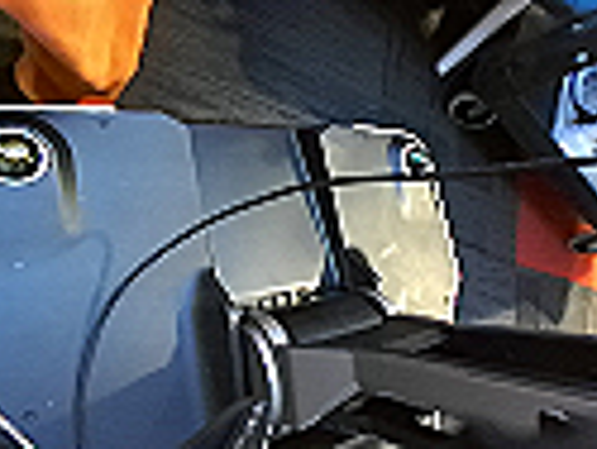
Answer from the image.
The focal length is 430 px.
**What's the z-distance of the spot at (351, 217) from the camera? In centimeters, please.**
Approximately 61.7 centimeters

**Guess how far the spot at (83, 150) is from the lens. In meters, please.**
Approximately 0.452 meters

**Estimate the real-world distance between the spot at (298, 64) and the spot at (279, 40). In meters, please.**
Approximately 0.059 meters

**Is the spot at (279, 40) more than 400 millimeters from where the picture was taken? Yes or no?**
Yes

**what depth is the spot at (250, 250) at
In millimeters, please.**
Approximately 549 millimeters

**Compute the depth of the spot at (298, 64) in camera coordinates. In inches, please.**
Approximately 35.1 inches

